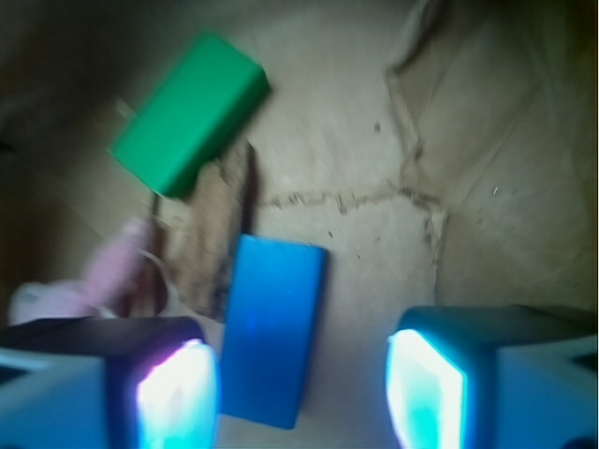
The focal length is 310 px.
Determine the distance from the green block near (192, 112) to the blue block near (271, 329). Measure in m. 0.083
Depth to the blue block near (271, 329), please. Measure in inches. 4.0
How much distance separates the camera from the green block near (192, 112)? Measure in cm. 11.3
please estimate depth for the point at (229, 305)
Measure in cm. 10.6
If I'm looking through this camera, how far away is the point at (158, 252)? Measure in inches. 5.0
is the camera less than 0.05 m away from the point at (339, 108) No
